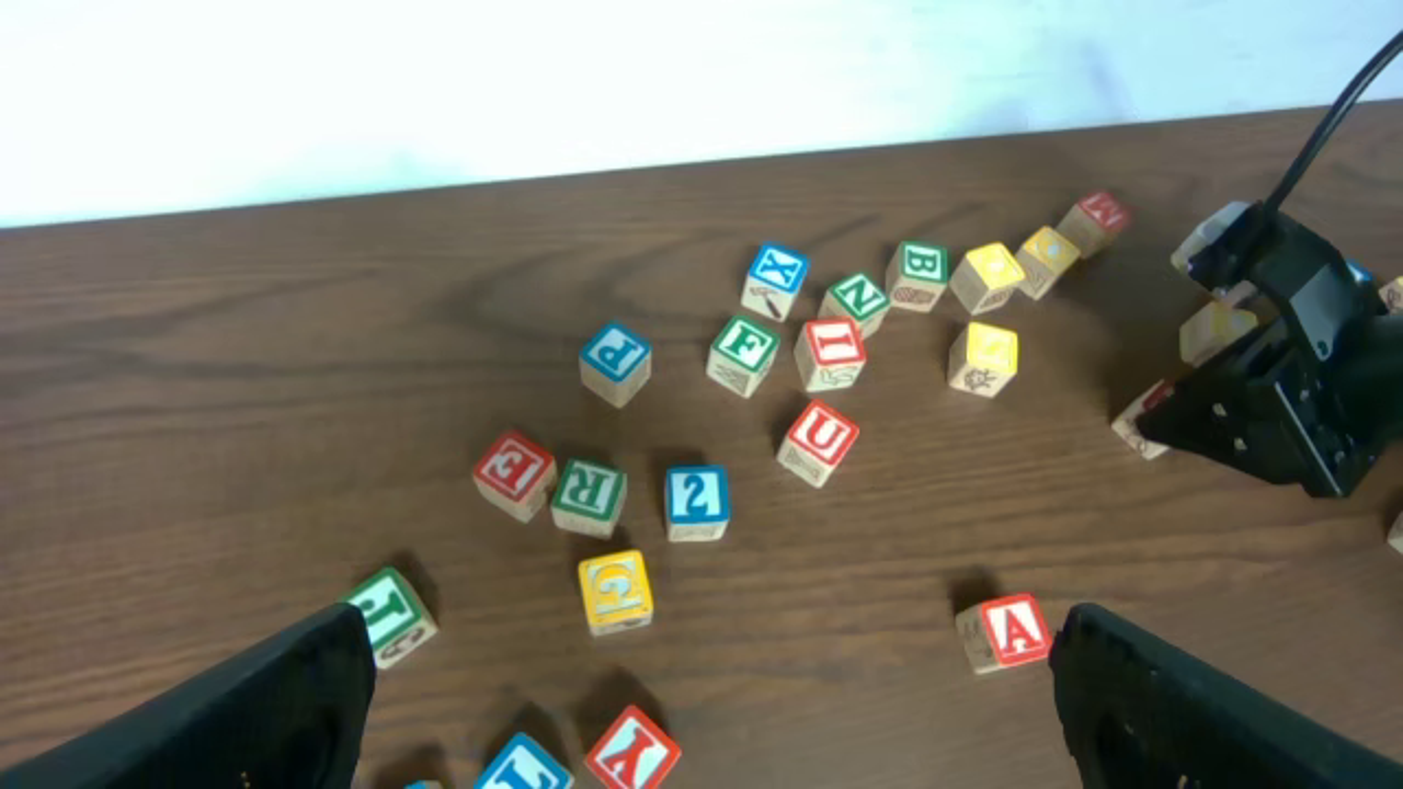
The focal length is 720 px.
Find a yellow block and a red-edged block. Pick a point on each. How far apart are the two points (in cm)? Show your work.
Yellow block: at (617, 588), depth ≈ 32.9 cm
Red-edged block: at (514, 474), depth ≈ 35.0 cm
Offset in the image plane ≈ 7.3 cm
Depth offset = 35.0 - 32.9 = 2.1 cm
Distance = √(offset in the image plane² + depth offset²) = √(7.3² + 2.1²) = 7.6 cm
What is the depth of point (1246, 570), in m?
0.398
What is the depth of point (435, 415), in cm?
39.3
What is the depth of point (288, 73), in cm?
38.5
